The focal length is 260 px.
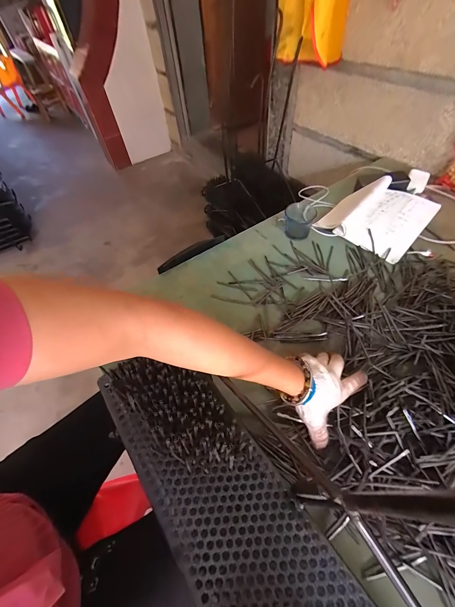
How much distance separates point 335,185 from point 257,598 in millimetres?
921

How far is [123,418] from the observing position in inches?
14.39

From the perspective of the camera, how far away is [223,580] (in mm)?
264

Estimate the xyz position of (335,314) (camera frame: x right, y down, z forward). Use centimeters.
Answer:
(22.5, 2.4, 53.8)

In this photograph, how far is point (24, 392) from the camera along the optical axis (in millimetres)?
1174

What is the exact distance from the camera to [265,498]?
0.305 meters

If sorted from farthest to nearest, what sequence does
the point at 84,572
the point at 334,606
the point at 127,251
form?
1. the point at 127,251
2. the point at 84,572
3. the point at 334,606

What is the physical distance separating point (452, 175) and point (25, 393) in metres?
1.797

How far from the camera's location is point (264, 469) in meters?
0.323

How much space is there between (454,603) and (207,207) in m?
1.524

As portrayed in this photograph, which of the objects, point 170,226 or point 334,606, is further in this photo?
point 170,226

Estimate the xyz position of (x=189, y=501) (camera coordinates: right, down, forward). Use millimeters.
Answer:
(-45, 233, 305)

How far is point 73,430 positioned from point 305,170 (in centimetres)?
133.8

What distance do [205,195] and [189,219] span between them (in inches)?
12.97

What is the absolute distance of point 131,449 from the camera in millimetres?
341

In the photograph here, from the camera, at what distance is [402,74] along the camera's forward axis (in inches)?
29.20

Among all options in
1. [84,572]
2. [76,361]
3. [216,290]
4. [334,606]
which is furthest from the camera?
[76,361]

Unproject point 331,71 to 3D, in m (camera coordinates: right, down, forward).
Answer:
(0.362, -0.805, 0.901)

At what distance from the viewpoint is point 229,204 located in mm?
1280

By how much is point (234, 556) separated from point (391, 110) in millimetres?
1157

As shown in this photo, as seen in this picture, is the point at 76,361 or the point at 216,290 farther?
the point at 76,361

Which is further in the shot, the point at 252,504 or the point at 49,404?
the point at 49,404

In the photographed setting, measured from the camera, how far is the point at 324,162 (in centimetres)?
115.9
